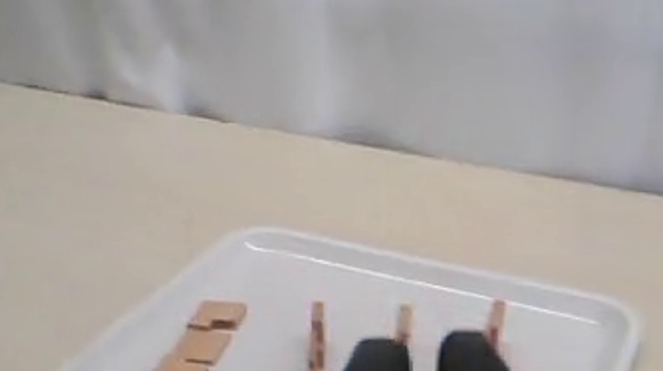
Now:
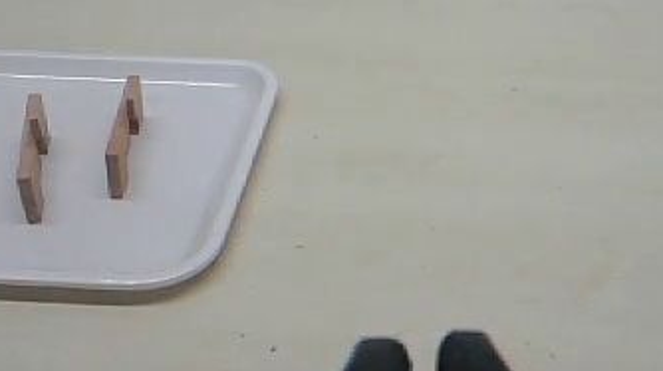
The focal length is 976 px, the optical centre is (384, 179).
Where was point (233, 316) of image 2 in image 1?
out of view
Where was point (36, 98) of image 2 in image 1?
[408, 310]
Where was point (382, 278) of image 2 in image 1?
out of view
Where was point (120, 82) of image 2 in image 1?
[483, 300]
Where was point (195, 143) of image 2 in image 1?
out of view
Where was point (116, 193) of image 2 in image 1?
out of view
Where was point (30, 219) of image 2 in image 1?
out of view
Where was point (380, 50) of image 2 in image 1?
out of view
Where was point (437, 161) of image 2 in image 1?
out of view
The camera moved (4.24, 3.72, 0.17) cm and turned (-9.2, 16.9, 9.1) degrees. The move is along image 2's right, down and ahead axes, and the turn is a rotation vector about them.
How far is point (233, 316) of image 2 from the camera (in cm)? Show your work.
Match in image 1: out of view, so can't triangulate
Depth ≈ 40.3 cm
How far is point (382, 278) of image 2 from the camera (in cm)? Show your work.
Match in image 1: out of view, so can't triangulate
Depth ≈ 42.1 cm
